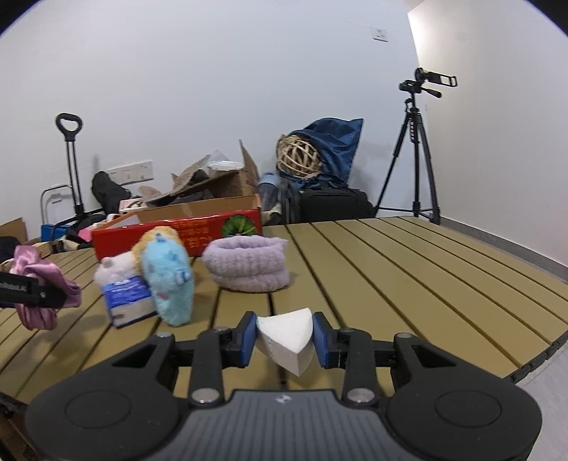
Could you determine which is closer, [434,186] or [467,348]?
[467,348]

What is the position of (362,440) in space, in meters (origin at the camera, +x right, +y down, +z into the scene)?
(0.016, 0.037, 0.041)

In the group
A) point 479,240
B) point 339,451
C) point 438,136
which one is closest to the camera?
point 339,451

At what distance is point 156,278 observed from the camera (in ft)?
0.72

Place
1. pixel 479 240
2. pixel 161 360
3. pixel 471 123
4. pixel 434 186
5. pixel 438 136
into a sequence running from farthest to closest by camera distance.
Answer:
pixel 438 136 > pixel 479 240 > pixel 471 123 > pixel 434 186 > pixel 161 360

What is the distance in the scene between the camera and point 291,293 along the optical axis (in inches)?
11.50

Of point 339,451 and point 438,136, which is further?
point 438,136

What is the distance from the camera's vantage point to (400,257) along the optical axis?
37.0cm

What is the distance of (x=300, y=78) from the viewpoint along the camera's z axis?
1027mm

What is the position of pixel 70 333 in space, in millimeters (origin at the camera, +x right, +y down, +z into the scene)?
(-238, 86, 211)

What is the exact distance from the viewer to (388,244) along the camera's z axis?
0.43 meters

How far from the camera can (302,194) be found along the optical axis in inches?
33.56

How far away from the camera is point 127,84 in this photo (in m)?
0.92

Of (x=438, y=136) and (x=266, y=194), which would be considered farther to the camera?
(x=438, y=136)

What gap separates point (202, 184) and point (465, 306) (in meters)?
0.72

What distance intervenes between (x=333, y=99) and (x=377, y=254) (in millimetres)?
1010

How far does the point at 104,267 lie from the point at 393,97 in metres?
1.40

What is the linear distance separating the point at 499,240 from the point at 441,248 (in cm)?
204.2

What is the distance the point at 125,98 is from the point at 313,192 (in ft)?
3.42

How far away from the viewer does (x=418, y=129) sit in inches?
34.20

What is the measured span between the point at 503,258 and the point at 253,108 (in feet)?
3.64

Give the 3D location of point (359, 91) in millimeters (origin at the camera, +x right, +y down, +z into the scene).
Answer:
(364, -804, 1071)

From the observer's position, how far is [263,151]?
1.12 metres
